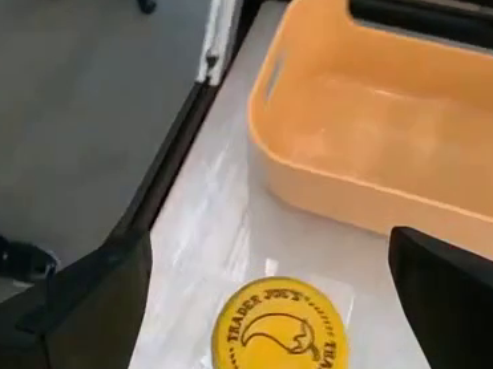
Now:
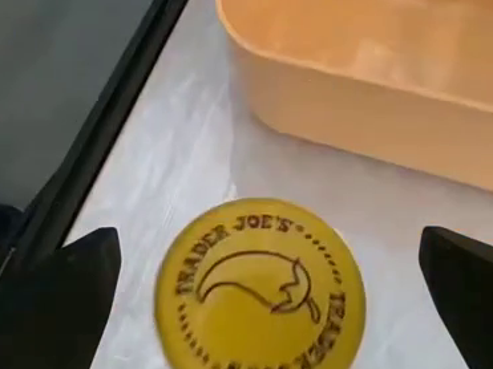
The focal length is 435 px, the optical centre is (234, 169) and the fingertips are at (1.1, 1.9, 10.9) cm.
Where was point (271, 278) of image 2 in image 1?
[288, 331]
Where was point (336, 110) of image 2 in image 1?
[337, 198]
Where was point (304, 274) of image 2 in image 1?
[309, 329]
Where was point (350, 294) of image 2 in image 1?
[338, 342]
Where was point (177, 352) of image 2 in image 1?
out of view
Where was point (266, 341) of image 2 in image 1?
out of view
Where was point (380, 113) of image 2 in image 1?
[370, 204]
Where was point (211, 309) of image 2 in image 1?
[250, 351]
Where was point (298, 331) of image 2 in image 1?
[304, 366]
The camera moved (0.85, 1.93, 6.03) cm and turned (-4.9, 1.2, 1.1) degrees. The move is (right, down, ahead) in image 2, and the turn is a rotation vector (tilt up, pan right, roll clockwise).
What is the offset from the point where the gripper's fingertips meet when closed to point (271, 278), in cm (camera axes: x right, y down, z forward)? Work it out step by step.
Match in image 1: (288, 331)
Lens distortion: small
Without the rotation = (288, 331) rotated by (4.9, -1.2, -1.1) degrees = (280, 289)
Shift in y = 289 - 278 = 11 px
Pixels from centre = 289 - 169 = 120 px
Depth = (focal length * move down - pixels from centre * move ahead) / shift = (435 * 1.93 - 120 * 6.03) / 11 = (839.55 - 723.6) / 11 = 115.95 / 11 = 10.5 cm
Right of the camera = (x - centre x) * depth / focal length = (271 - 234) * 10.5 / 435 = 0.9 cm
Down from the camera = (y - centre y) * depth / focal length = (278 - 169) * 10.5 / 435 = 2.6 cm
From the fingertips = (right, down, depth) - fingertips = (0.9, 2.6, 10.5) - (1.1, 1.9, 10.9) = (-0.2, 0.7, -0.4) cm
Would closing now pinch that exact spot? yes
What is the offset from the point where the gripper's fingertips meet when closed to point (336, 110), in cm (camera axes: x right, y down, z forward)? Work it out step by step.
Match in image 1: (337, 198)
Lens distortion: small
Without the rotation = (337, 198) rotated by (4.9, -1.2, -1.1) degrees = (327, 159)
Shift in y = 159 - 110 = 49 px
Pixels from centre = 159 - 169 = -10 px
Depth = (focal length * move down - pixels from centre * move ahead) / shift = (435 * 1.93 - (-10) * 6.03) / 49 = (839.55 - (-60.3)) / 49 = 899.85 / 49 = 18.4 cm
Right of the camera = (x - centre x) * depth / focal length = (336 - 234) * 18.4 / 435 = 4.3 cm
Down from the camera = (y - centre y) * depth / focal length = (110 - 169) * 18.4 / 435 = -2.5 cm
From the fingertips = (right, down, depth) - fingertips = (4.3, -2.5, 18.4) - (1.1, 1.9, 10.9) = (3.2, -4.4, 7.5) cm
Would closing now pinch that exact spot? no
